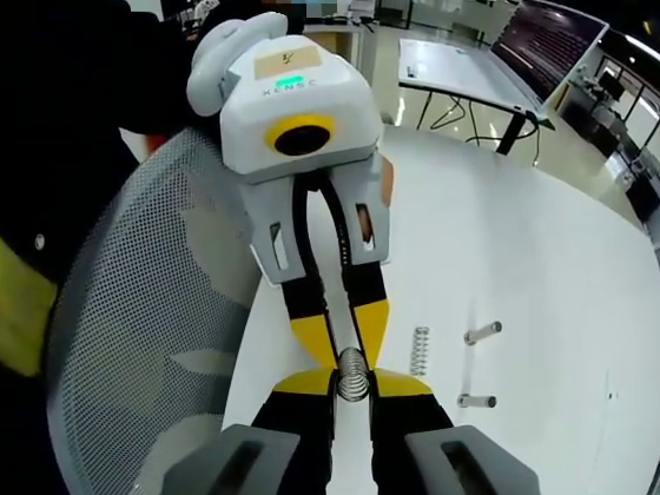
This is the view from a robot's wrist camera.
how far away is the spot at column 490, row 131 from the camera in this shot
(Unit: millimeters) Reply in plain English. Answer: In camera coordinates, the spot at column 490, row 131 has a depth of 1811 mm.
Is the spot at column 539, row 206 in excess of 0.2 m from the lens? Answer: Yep.
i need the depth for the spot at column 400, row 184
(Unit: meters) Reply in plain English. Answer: From the lens, the spot at column 400, row 184 is about 0.362 m away.
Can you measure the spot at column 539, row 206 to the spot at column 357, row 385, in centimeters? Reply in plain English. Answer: Straight-line distance, the spot at column 539, row 206 to the spot at column 357, row 385: 47.0 cm.
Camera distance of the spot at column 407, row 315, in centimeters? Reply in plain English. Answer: The range from the camera to the spot at column 407, row 315 is 25.8 cm.
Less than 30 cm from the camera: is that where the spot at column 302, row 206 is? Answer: Yep.
